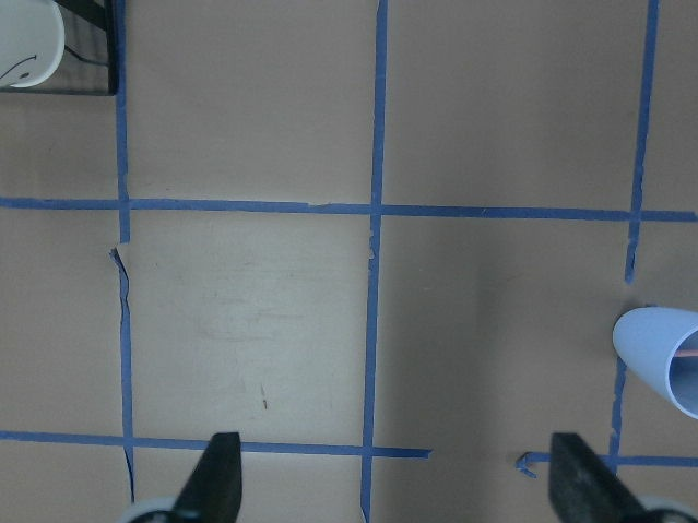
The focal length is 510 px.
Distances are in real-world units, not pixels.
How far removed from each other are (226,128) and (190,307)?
0.174m

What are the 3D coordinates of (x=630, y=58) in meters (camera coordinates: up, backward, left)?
(0.183, -0.454, -0.254)

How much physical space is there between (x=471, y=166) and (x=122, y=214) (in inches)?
13.08

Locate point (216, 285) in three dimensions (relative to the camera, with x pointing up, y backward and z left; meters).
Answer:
(-0.023, -0.489, 0.127)

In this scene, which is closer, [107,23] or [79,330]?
[107,23]

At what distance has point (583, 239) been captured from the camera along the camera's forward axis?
18.58 inches

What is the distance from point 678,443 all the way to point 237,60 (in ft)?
1.832

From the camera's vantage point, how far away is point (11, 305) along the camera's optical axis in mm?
498

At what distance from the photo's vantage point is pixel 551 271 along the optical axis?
476 mm

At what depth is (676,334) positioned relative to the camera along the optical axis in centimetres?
38.2

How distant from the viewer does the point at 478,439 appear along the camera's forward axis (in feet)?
1.625

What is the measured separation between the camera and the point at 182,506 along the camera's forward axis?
0.110 metres

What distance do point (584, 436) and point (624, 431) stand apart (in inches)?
1.50

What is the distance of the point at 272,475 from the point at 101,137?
14.49 inches

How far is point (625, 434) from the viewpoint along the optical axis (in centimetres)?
49.0

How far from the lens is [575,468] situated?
12.9 cm

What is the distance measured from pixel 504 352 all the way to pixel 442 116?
230 millimetres

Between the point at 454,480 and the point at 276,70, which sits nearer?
the point at 276,70

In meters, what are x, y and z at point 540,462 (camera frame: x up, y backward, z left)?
(-0.198, -0.495, -0.188)

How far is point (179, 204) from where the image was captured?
1.582ft

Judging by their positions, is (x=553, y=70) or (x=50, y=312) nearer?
(x=553, y=70)
